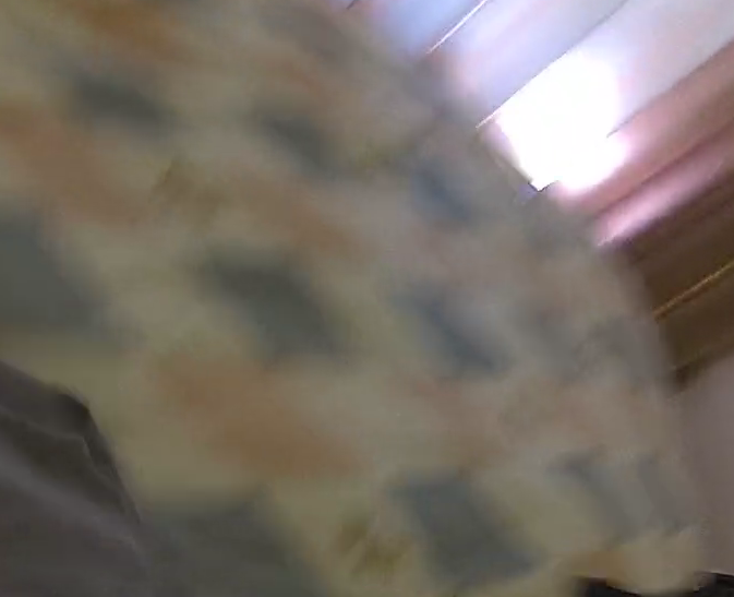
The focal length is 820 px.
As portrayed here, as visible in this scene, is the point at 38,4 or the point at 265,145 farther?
the point at 265,145

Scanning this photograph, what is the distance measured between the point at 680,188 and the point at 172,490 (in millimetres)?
1935

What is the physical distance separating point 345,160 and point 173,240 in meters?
0.320

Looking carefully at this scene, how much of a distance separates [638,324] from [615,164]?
818mm

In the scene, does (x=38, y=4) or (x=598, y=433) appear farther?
(x=598, y=433)

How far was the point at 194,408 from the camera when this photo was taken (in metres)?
0.548

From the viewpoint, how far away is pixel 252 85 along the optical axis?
2.744 feet

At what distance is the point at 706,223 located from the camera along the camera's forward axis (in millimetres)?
2122

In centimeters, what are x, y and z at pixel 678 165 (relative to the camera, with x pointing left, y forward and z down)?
(-84.6, 205.6, -37.7)

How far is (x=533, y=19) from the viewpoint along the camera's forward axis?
1.817 m

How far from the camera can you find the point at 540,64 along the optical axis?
189.7 centimetres

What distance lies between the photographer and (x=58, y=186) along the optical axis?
556 millimetres

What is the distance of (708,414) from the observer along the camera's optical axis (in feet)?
7.935

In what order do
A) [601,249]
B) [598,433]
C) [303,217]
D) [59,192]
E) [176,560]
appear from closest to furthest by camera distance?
[176,560] < [59,192] < [303,217] < [598,433] < [601,249]

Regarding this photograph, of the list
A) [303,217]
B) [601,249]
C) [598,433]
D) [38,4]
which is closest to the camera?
[38,4]

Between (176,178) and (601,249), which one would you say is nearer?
(176,178)

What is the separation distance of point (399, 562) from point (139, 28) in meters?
0.546

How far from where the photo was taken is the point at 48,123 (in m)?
0.585

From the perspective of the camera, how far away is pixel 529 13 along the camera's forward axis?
1.808 metres

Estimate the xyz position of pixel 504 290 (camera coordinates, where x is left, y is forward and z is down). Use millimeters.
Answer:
(-175, 1022, -13)

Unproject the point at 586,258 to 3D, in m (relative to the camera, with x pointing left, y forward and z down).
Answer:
(-0.372, 1.339, -0.076)

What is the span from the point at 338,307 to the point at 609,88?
57.46 inches

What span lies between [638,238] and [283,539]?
1.862m
